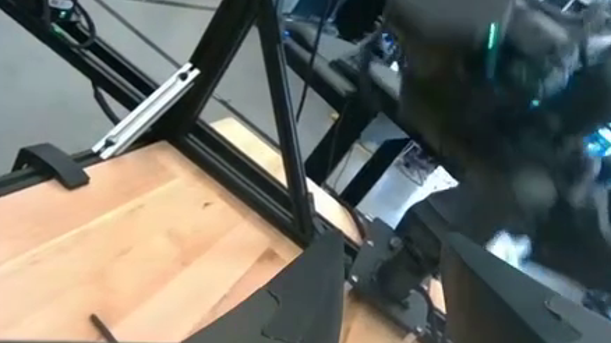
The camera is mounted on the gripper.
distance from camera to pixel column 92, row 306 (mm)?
374 millimeters.

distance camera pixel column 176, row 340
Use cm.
38.9 centimeters.

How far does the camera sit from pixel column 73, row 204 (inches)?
17.6 inches.

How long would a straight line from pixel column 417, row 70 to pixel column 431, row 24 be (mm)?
45 millimeters.

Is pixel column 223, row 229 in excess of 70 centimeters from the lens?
No.

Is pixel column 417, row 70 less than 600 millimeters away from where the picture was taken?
Yes.

